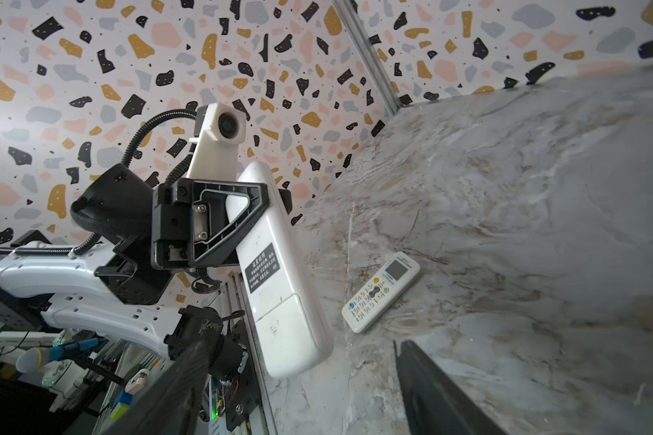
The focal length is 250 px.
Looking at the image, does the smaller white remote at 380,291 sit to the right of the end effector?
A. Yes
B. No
A
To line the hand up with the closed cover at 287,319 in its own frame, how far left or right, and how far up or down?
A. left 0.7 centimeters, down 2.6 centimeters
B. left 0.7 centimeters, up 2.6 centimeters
A
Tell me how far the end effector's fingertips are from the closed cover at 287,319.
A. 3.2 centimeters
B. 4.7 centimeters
B
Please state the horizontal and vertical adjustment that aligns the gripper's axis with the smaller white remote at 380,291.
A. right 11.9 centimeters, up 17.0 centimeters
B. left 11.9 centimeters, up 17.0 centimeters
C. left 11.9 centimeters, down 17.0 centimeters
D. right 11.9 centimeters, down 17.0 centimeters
D
